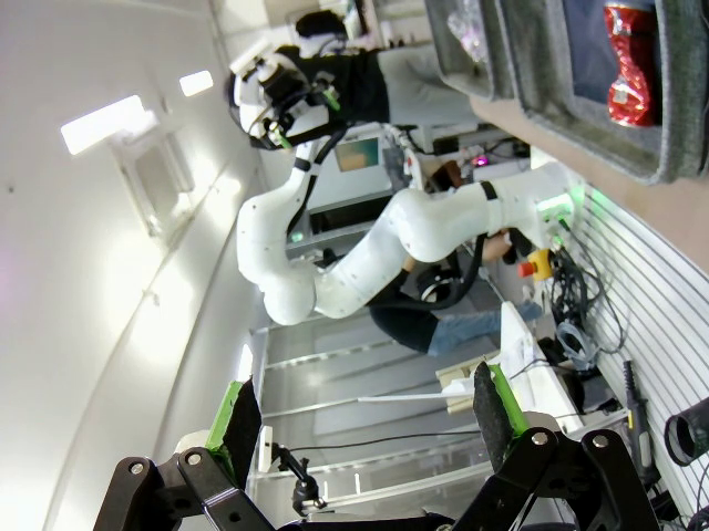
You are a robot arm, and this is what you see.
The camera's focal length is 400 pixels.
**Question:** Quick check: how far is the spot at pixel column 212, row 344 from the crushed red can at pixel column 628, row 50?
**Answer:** 129.5 in

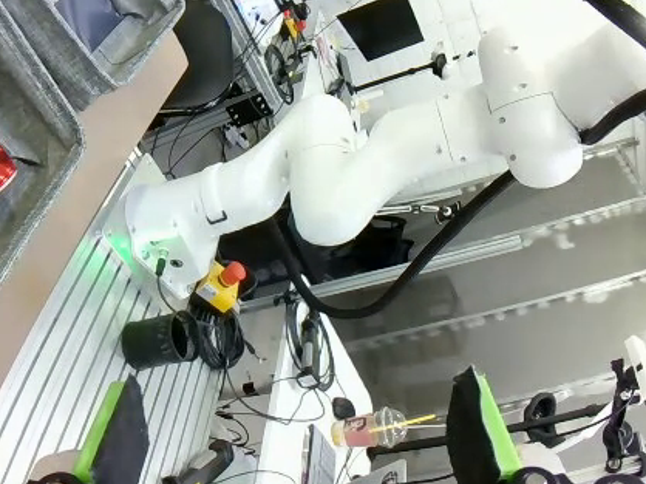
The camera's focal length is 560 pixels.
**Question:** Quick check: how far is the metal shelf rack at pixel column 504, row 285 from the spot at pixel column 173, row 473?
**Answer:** 106.6 in

